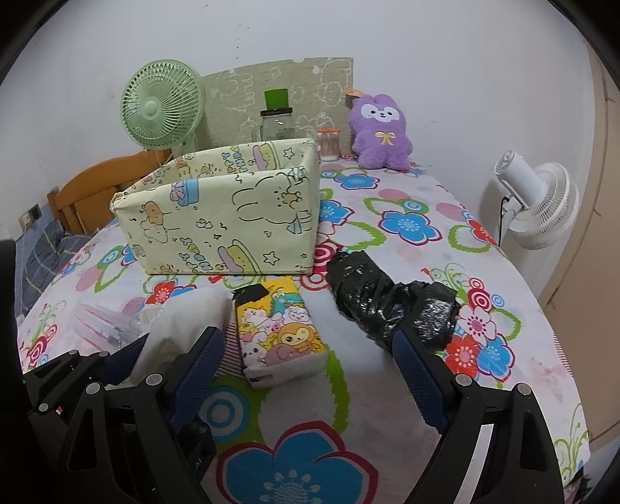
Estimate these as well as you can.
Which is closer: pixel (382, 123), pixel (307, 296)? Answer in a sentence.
Pretty sure it's pixel (307, 296).
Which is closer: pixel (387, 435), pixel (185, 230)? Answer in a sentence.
Pretty sure it's pixel (387, 435).
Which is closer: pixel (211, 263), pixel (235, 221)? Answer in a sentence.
Pretty sure it's pixel (235, 221).
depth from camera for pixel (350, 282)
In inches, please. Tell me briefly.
Maybe 6.6 inches.
